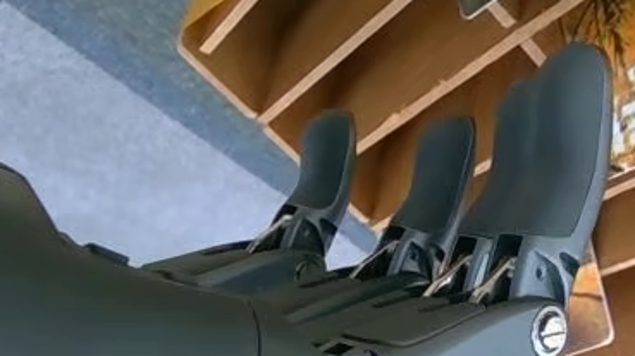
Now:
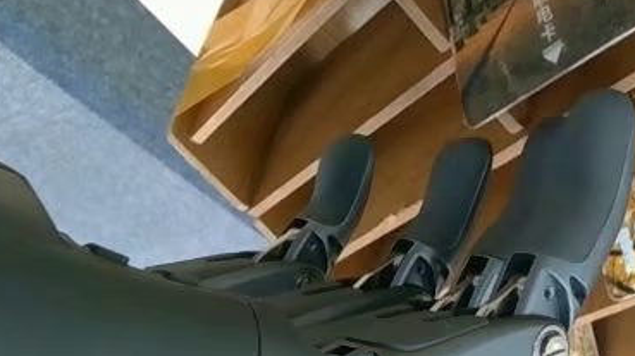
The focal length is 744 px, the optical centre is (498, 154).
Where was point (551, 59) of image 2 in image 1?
out of view
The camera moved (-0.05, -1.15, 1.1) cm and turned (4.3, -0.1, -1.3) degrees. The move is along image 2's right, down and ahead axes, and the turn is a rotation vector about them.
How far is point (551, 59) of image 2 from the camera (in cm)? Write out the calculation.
In image 1: out of view, so can't triangulate
Estimated depth: about 12.6 cm
